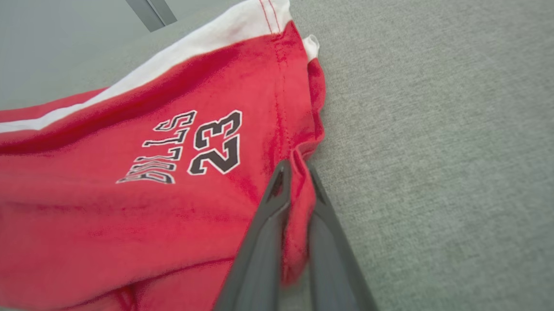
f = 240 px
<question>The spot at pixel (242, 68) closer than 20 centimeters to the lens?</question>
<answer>yes</answer>
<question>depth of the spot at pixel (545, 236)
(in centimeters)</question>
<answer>7.5 centimeters</answer>
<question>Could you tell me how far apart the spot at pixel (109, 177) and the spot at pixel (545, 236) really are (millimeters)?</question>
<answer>192 millimeters</answer>
